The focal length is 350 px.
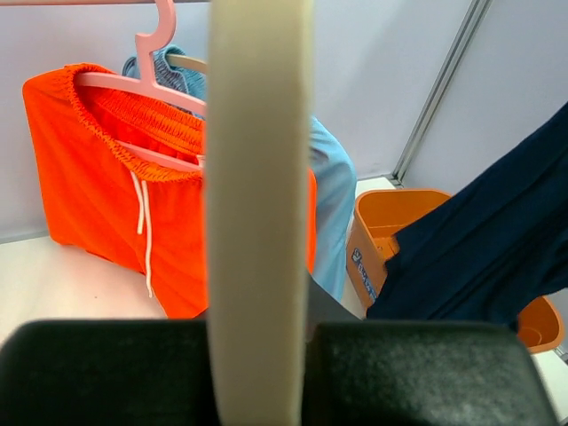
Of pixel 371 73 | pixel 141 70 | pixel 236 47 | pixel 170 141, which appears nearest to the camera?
pixel 236 47

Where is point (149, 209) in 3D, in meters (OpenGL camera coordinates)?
(-0.193, 0.009, -0.491)

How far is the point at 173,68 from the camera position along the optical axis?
1.636 ft

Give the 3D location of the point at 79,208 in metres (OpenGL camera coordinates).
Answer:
(-0.349, 0.014, -0.582)

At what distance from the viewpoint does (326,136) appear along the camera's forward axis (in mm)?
410

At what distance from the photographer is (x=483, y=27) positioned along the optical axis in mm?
814

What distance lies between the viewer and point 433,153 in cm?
101.0

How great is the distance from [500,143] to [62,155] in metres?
0.908

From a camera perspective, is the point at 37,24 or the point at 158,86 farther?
the point at 37,24

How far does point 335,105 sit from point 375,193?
25.8cm

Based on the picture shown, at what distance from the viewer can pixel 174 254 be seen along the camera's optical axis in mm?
559

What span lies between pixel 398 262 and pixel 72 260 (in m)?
0.632

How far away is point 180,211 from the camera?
1.666ft

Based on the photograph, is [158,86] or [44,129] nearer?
[158,86]

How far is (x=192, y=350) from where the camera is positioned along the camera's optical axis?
0.033 metres

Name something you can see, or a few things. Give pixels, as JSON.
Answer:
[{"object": "cream hanger", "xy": [256, 177]}]

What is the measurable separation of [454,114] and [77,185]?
901 mm

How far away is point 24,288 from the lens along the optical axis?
2.085 ft
